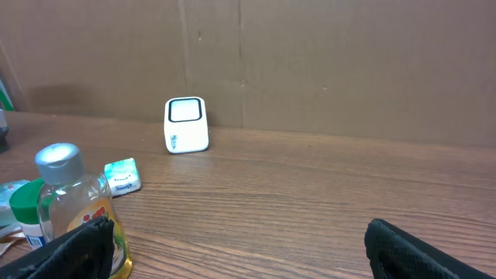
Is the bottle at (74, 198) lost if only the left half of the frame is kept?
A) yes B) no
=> B
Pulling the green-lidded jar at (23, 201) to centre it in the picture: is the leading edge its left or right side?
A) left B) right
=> B
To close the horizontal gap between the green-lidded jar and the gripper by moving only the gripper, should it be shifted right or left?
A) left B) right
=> A
